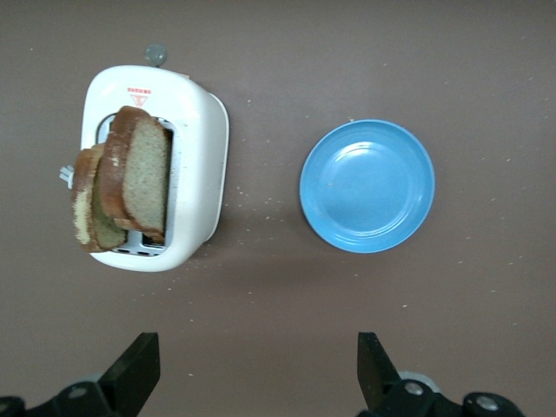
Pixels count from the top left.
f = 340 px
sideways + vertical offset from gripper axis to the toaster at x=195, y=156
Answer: The gripper should go 0.080 metres to the left and 0.104 metres up.
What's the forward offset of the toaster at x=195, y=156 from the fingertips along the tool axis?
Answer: 0.202 metres.
